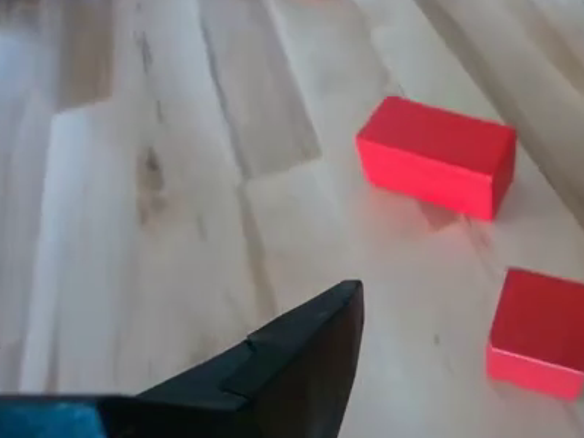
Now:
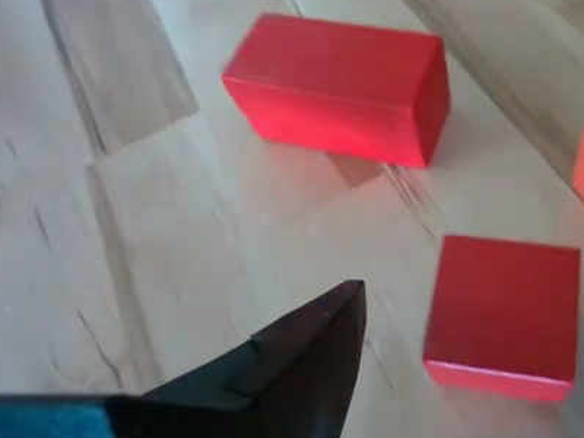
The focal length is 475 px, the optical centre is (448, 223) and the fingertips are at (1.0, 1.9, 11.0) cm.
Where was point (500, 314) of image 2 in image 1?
[543, 323]
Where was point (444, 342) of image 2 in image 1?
[503, 336]
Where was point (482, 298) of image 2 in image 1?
[532, 311]
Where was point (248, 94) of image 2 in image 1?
[371, 151]
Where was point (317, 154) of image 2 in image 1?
[411, 202]
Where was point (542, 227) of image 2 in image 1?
[575, 272]
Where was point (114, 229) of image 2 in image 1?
[256, 236]
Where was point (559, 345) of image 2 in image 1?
[581, 347]
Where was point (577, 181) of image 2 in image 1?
out of view
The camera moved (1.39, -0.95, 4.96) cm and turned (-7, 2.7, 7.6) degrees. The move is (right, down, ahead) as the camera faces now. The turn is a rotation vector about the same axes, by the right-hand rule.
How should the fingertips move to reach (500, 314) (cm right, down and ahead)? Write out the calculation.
In image 1: (543, 323)
Lens distortion: small
Without the rotation = (543, 323) rotated by (7, -2.7, -7.6) degrees = (527, 252)
Parallax in y = 252 − 314 = -62 px
Pixels from centre = 252 − 223 = 29 px
Depth = (focal length × move down − pixels from centre × move ahead) / parallax = (475 × (-0.95) − 29 × 4.96) / (-62) = (-451.25 − 143.84) / (-62) = -595.09 / (-62) = 9.6 cm
Right of the camera = (x − centre x) × depth / focal length = (500 − 448) × 9.6 / 475 = 1.1 cm
Down from the camera = (y − centre y) × depth / focal length = (314 − 223) × 9.6 / 475 = 1.8 cm
Offset = (right, down, depth) − fingertips = (1.1, 1.8, 9.6) − (1.0, 1.9, 11.0) = (0.1, -0.1, -1.4) cm
Is that point where the fingertips would close? yes
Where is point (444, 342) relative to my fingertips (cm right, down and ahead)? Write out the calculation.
In image 1: (503, 336)
Lens distortion: small
Without the rotation = (503, 336) rotated by (7, -2.7, -7.6) degrees = (490, 269)
Parallax in y = 269 − 342 = -73 px
Pixels from centre = 269 − 223 = 46 px
Depth = (focal length × move down − pixels from centre × move ahead) / parallax = (475 × (-0.95) − 46 × 4.96) / (-73) = (-451.25 − 228.16) / (-73) = -679.41 / (-73) = 9.3 cm
Right of the camera = (x − centre x) × depth / focal length = (444 − 448) × 9.3 / 475 = -0.1 cm
Down from the camera = (y − centre y) × depth / focal length = (342 − 223) × 9.3 / 475 = 2.3 cm
Offset = (right, down, depth) − fingertips = (-0.1, 2.3, 9.3) − (1.0, 1.9, 11.0) = (-1.1, 0.4, -1.7) cm
Is that point where the fingertips would close? yes
